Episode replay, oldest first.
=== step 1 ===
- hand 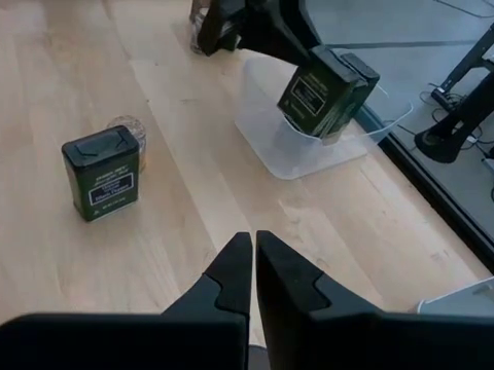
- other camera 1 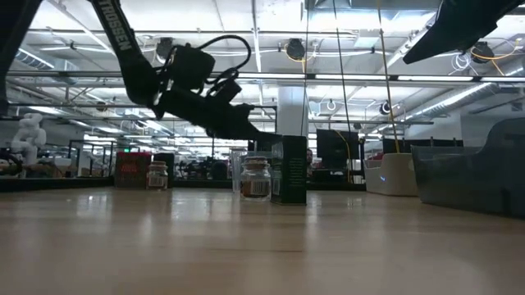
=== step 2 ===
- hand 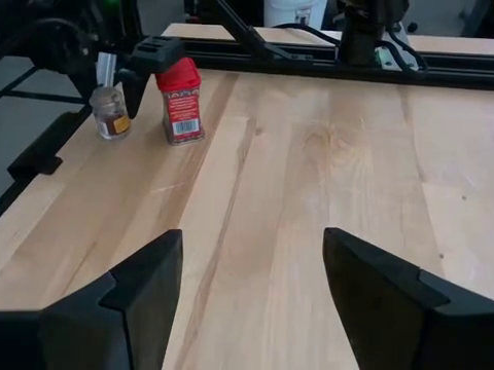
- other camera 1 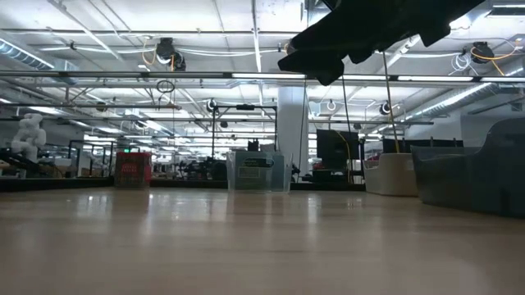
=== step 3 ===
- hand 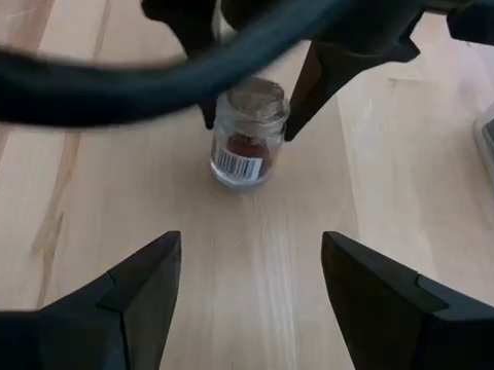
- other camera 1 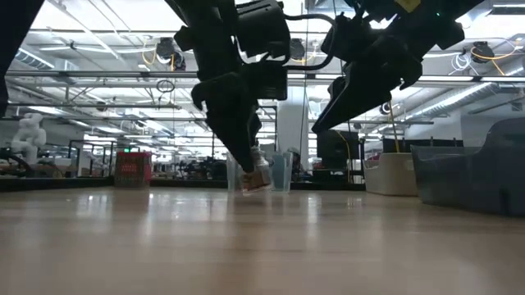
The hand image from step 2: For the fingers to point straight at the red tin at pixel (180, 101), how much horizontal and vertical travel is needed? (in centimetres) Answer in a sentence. Slide 5.5 cm to the left and 1.5 cm up.
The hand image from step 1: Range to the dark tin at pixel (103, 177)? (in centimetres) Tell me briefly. Approximately 28.2 cm.
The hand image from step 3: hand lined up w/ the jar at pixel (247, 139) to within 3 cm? Yes
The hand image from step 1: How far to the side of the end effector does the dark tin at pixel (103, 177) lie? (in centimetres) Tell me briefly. About 11.0 cm to the left.
